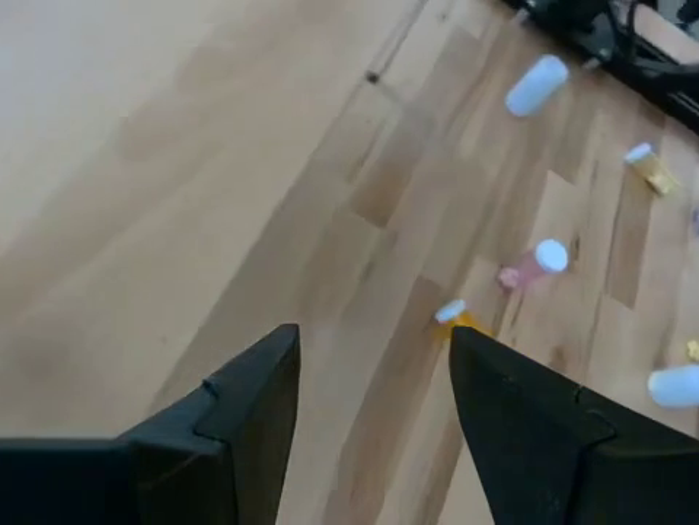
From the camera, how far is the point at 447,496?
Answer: Looks like 34.6 centimetres.
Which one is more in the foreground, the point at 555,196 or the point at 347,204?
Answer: The point at 347,204, I think.
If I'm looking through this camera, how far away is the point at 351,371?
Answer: Somewhere near 35.6 centimetres.
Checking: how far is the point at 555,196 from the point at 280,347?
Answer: roughly 46.9 centimetres
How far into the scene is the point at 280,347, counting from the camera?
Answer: Around 9.0 centimetres.
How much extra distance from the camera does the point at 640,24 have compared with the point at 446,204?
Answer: Estimated 17.1 centimetres.
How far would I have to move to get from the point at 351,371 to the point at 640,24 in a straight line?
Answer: The distance is about 59.8 centimetres.
